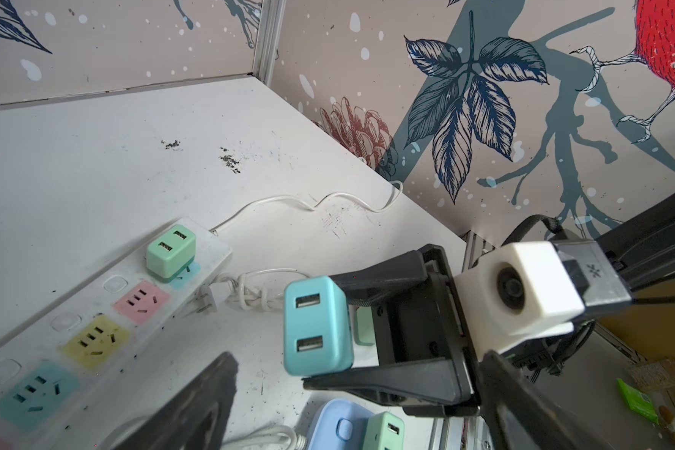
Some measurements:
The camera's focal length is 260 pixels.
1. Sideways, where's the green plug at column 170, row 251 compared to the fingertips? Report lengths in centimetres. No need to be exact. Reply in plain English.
The left/right gap between the gripper fingers and the green plug at column 170, row 251 measures 18 cm to the left.
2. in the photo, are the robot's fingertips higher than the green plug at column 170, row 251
Nope.
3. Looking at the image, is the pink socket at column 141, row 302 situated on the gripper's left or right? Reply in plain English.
Aligning the TCP with the pink socket at column 141, row 302 requires a shift to the left.
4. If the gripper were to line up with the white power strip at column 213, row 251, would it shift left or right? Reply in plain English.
With respect to the fingers, the white power strip at column 213, row 251 is located on the left.
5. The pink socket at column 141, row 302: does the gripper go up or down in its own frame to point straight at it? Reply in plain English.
For pointing at the pink socket at column 141, row 302, the required vertical shift in the gripper's frame is down.
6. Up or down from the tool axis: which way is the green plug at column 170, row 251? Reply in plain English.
In the gripper's frame, the vertical direction toward the green plug at column 170, row 251 is down.
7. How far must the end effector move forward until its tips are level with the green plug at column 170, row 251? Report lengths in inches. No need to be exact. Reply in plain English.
Ignoring sideways offset, the green plug at column 170, row 251 is ahead of the fingertips along the tool axis by 6 in.
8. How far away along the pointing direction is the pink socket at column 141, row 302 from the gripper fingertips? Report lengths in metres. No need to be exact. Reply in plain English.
The approach-axis offset between the TCP and the pink socket at column 141, row 302 is 0.14 m.
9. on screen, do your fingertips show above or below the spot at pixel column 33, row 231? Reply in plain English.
The fingertips appear below the spot at pixel column 33, row 231 in the photo.
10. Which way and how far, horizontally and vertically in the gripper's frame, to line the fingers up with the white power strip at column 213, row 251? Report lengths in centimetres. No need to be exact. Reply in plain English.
To center the white power strip at column 213, row 251 on the tool axis, the gripper moves 18 cm to the left and 9 cm down.
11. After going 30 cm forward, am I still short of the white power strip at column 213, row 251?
nope
